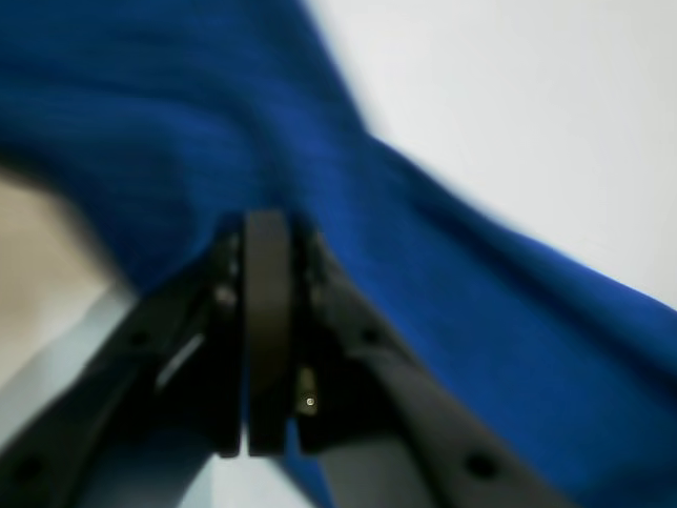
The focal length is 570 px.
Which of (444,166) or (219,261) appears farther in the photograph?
(444,166)

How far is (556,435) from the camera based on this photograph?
0.169 m

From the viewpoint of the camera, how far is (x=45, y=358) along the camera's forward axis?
12.6 centimetres

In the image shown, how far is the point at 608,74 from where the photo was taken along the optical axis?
0.564ft

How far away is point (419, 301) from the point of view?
157 millimetres

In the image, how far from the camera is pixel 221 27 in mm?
143

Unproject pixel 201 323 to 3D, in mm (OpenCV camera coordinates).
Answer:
(-22, 11, 87)

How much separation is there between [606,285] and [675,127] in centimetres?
5.0

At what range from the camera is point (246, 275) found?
0.102 metres

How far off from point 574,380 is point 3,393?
0.152 m

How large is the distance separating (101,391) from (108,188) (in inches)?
2.87

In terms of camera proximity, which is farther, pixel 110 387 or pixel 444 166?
pixel 444 166

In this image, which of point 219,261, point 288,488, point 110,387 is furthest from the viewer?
point 288,488

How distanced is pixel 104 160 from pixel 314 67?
0.058 meters

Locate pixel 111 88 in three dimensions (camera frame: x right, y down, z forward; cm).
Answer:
(-5.5, -4.0, 13.5)

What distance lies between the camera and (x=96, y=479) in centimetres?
5.9

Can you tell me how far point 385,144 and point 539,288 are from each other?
0.193 feet

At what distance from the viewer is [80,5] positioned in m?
0.135

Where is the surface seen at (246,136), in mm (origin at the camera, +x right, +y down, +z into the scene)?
(-23, -29, 141)

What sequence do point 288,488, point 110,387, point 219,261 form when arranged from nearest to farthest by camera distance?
point 110,387 → point 219,261 → point 288,488

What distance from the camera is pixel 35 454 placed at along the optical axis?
5.9cm

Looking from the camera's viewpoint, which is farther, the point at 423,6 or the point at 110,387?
the point at 423,6

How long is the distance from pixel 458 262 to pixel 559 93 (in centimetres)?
5.4
